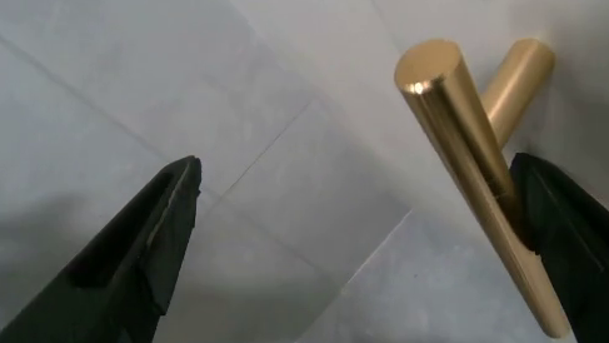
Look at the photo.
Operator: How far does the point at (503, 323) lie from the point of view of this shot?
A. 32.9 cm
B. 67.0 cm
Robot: B
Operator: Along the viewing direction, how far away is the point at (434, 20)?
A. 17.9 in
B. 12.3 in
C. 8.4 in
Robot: C
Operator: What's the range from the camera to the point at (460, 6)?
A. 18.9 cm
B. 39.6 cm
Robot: A
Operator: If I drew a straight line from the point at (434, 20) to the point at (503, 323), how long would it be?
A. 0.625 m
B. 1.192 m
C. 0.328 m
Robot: A
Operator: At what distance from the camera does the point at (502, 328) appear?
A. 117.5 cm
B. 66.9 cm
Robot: B
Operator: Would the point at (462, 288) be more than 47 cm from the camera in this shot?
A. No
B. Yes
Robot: B
